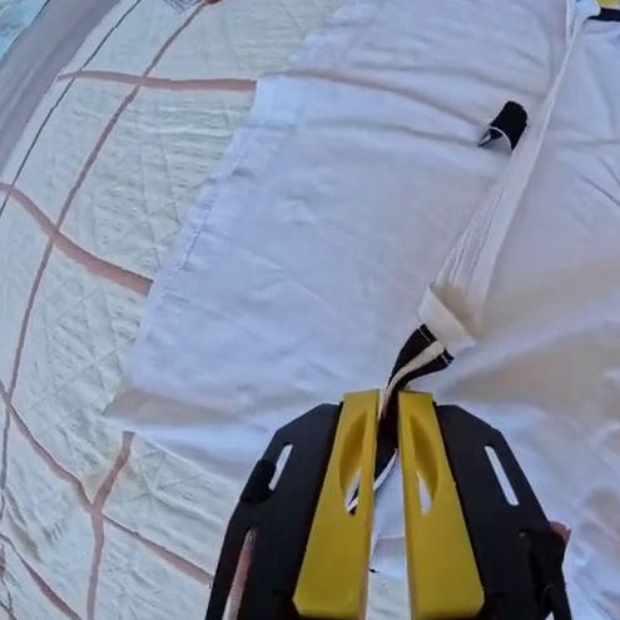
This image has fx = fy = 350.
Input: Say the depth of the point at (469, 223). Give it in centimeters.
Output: 19
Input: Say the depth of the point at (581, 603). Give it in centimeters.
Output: 12
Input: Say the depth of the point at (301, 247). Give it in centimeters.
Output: 22
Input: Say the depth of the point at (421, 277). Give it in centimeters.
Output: 20
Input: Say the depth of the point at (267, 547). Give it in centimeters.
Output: 6
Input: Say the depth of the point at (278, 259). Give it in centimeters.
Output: 22
